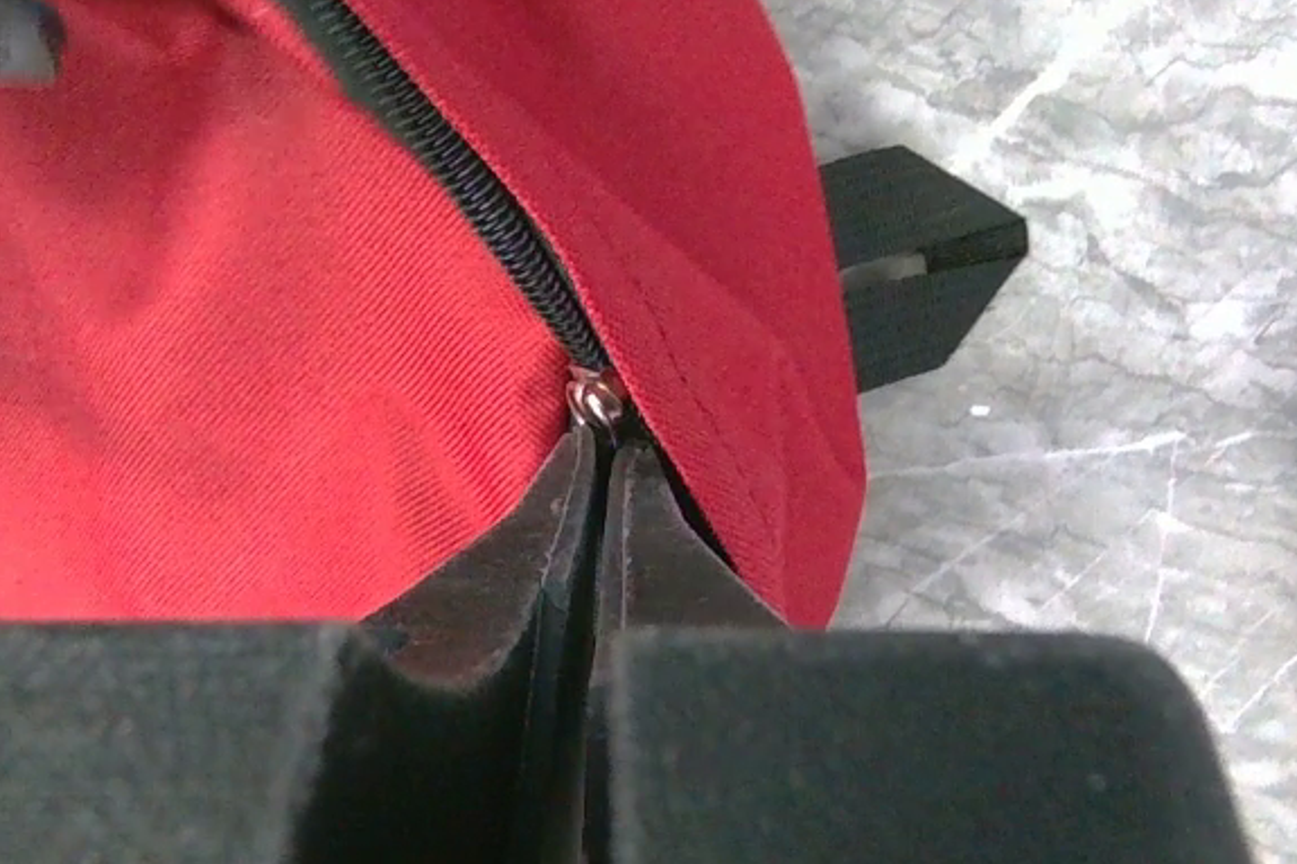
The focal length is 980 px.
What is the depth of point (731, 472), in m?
0.142
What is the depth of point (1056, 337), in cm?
23.9
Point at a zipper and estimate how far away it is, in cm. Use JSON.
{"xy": [371, 75], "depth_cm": 12.8}
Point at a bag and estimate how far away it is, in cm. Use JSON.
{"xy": [138, 328], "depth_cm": 19.0}
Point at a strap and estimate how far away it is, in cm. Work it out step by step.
Position in the image: (928, 240)
Opposite edges: (915, 152), (949, 354)
Apparent size = √((949 − 915)² + (354 − 152)²) = 205 px
Actual size ≈ 5.1 cm
Distance from the camera = focal length × actual size / apparent size = 980 × 5.1 / 205 = 24.4 cm
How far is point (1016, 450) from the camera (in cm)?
24.5
